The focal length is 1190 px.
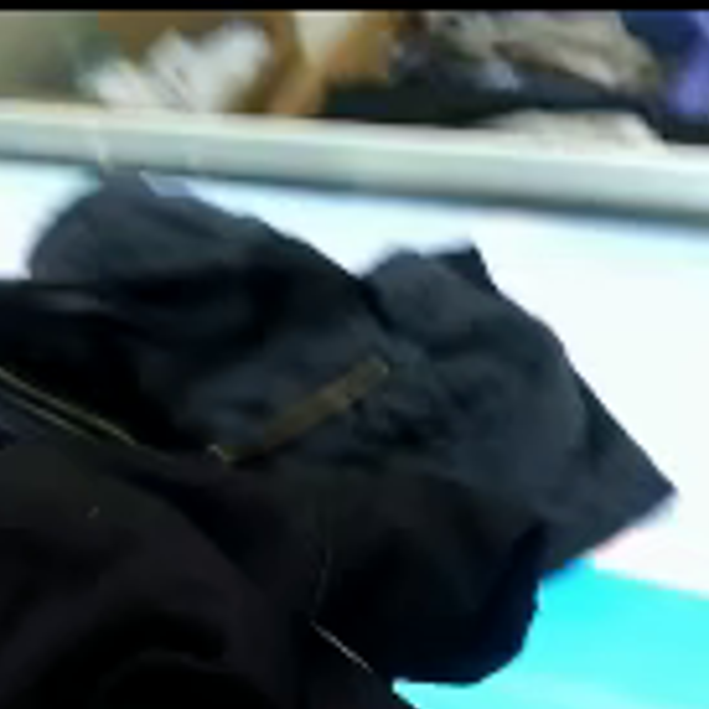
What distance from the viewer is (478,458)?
640 mm

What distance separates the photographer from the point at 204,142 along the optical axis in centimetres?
106.6

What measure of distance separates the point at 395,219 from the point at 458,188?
0.058 meters

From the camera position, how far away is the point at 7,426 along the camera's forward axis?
0.514 m

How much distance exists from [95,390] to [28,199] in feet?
1.786

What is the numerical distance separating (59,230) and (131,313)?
0.088 metres

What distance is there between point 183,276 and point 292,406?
0.088 meters

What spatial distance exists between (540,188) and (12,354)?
0.528 m

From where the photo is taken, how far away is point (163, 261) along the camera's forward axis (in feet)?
2.069

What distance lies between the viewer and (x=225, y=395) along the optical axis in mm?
622

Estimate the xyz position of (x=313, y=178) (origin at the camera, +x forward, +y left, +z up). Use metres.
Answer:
(1.046, 0.036, 0.150)

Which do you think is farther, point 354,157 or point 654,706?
point 354,157

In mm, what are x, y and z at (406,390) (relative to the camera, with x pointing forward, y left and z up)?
(650, -28, -20)

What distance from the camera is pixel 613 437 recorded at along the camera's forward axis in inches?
27.01

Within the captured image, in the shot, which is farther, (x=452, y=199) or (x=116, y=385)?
(x=452, y=199)

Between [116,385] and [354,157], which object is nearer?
[116,385]

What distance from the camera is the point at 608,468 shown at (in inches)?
26.46

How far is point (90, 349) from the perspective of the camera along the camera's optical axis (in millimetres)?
588

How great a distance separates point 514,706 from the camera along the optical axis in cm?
64.4

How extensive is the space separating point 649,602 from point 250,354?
269mm

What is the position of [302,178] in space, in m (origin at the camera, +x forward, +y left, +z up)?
(1.048, 0.045, 0.150)
